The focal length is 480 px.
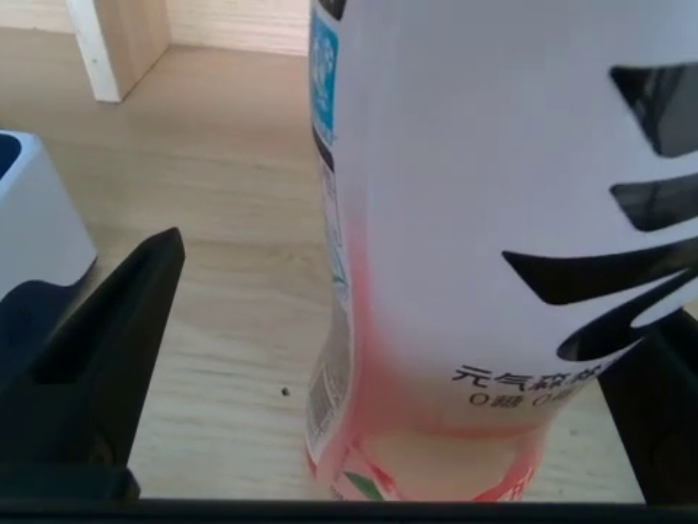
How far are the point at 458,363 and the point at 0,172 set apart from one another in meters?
0.16

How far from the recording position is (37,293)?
0.537 feet

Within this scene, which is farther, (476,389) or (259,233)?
(259,233)

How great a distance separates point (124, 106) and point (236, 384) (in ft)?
0.63

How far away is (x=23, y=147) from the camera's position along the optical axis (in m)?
0.16

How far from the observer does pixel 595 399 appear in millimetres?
173

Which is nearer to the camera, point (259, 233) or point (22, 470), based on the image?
point (22, 470)

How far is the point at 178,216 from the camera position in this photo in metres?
0.22

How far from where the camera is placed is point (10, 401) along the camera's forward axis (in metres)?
0.07

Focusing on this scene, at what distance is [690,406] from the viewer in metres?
0.08

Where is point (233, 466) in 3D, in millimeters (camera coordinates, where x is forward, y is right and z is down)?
(150, -37, 65)

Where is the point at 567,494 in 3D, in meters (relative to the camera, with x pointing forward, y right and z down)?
(0.152, 0.069, 0.074)

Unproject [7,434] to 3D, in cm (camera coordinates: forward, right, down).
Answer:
(6.4, -4.7, 2.4)

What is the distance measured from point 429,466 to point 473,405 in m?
0.03

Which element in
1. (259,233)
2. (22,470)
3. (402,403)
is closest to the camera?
(22,470)

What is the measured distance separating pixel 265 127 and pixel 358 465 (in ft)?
0.67

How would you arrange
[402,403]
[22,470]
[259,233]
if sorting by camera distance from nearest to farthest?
[22,470] → [402,403] → [259,233]

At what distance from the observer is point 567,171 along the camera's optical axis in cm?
4.4

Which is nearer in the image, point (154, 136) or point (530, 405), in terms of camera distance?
point (530, 405)

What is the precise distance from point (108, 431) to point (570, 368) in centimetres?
7.3

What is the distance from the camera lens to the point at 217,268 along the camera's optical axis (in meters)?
0.20

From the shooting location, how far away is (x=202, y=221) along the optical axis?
213mm

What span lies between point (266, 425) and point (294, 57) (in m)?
0.25
